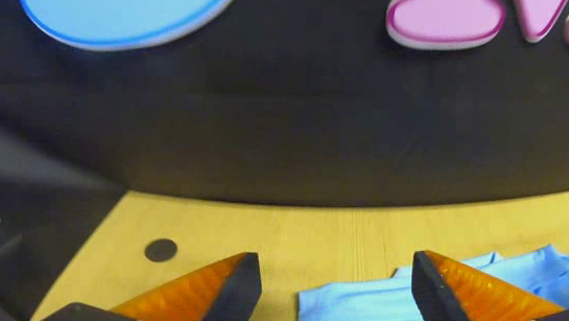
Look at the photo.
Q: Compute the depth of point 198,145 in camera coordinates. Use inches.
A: 17.8
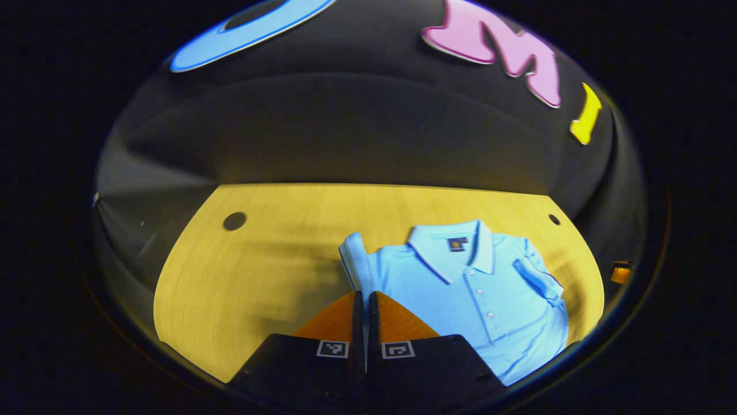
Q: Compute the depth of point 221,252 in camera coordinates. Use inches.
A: 9.1
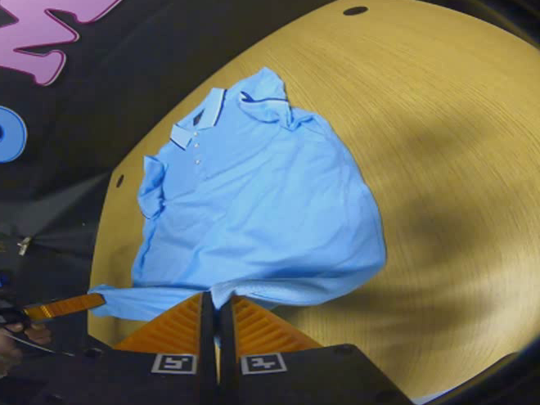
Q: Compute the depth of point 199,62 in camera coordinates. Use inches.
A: 19.5
